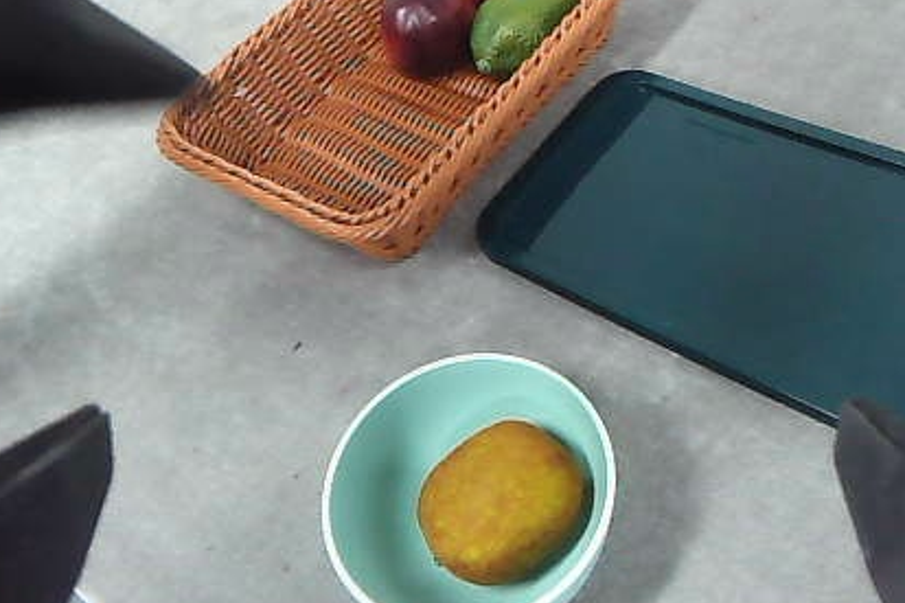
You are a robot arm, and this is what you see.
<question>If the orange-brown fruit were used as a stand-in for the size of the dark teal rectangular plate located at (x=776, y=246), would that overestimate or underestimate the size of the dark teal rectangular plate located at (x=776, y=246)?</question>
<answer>underestimate</answer>
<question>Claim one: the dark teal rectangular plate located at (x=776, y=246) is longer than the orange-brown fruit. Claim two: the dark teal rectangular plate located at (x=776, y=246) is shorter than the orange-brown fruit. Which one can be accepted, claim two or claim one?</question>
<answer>claim one</answer>
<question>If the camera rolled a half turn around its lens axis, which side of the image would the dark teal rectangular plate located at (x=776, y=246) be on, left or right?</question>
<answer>left</answer>
